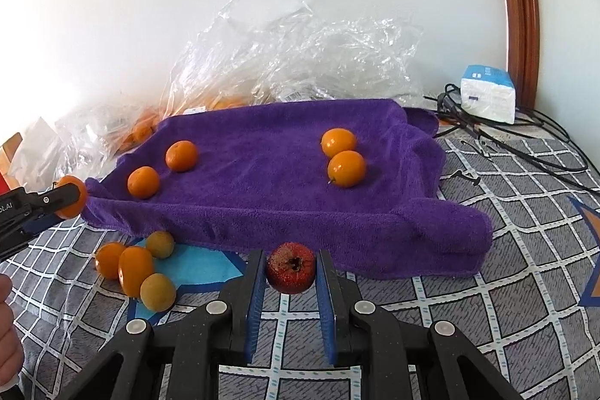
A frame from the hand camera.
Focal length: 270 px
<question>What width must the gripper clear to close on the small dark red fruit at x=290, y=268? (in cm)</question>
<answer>2.0 centimetres</answer>
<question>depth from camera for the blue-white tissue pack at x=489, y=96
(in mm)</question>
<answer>278 millimetres</answer>
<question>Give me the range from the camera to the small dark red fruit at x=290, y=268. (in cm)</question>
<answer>10.6 centimetres</answer>
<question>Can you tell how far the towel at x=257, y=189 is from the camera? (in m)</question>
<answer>0.248 metres</answer>
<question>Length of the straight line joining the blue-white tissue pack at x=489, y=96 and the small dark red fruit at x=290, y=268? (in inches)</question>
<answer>14.5 inches</answer>
